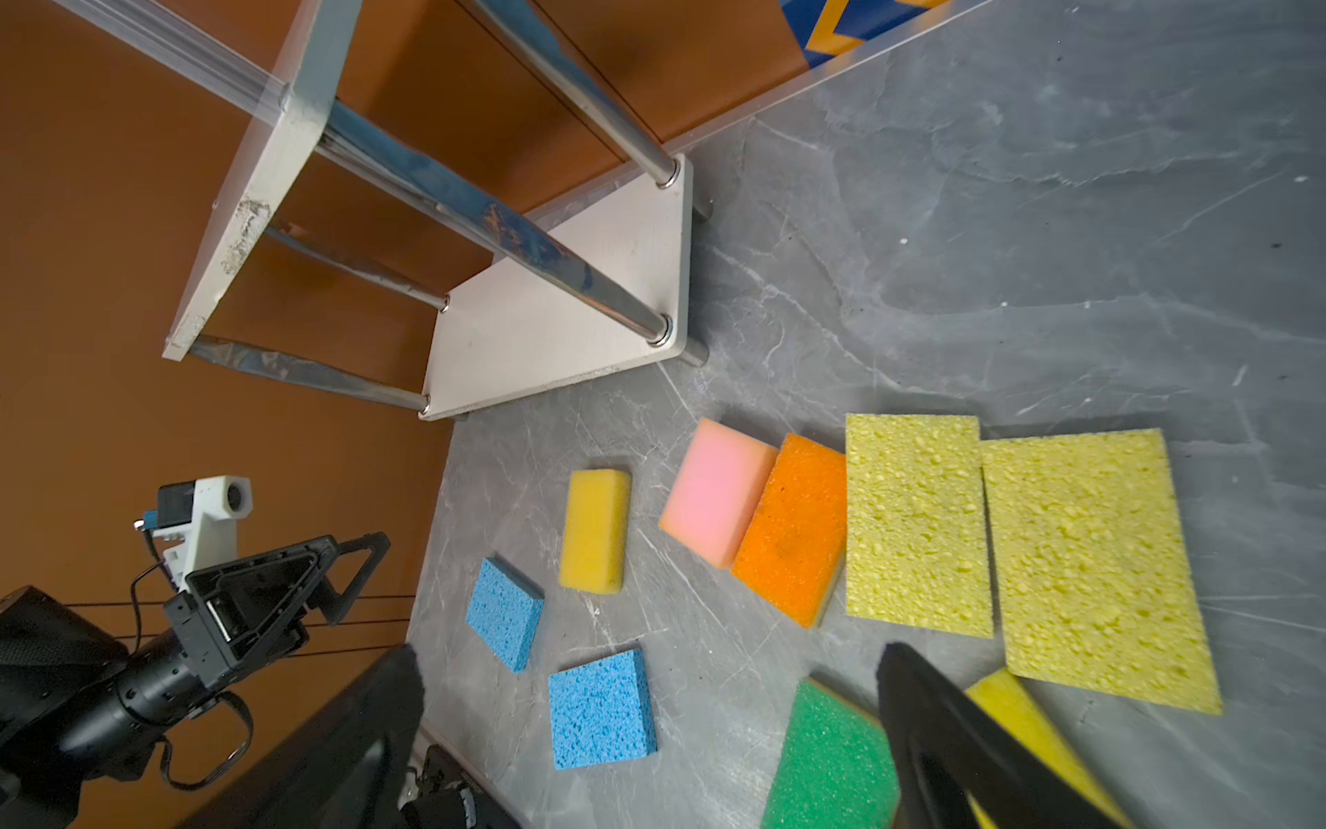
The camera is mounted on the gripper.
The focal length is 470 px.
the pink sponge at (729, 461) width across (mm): 72
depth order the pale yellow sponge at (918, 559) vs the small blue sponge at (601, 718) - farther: small blue sponge
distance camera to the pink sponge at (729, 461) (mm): 377
